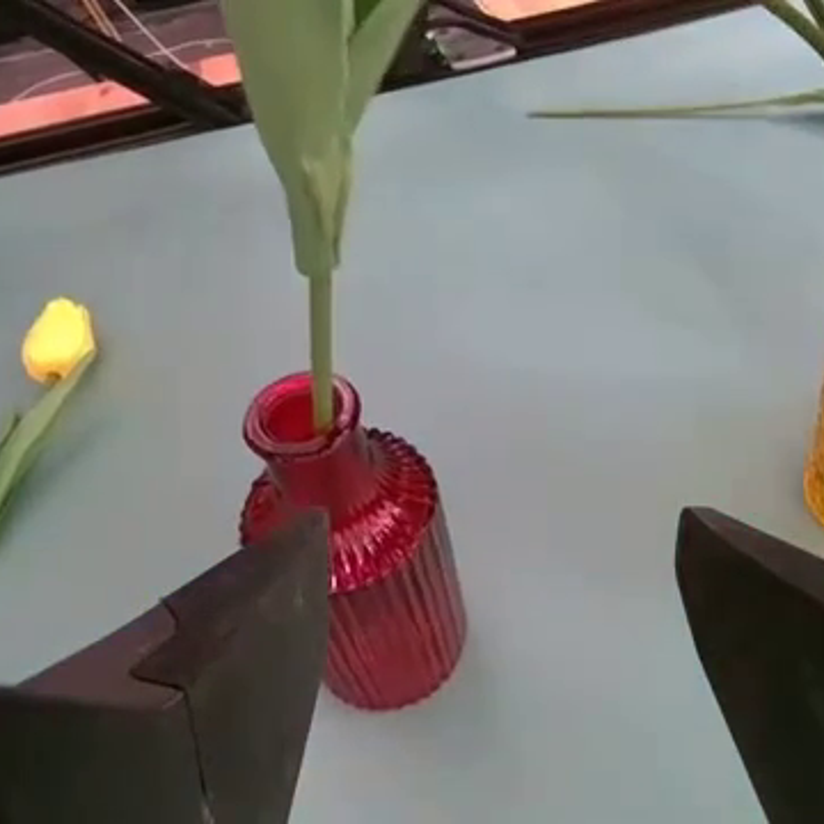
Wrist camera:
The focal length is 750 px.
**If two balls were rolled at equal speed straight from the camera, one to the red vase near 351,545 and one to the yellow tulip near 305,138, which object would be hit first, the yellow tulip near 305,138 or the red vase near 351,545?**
the yellow tulip

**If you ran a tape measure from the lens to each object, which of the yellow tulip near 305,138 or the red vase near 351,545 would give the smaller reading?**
the yellow tulip

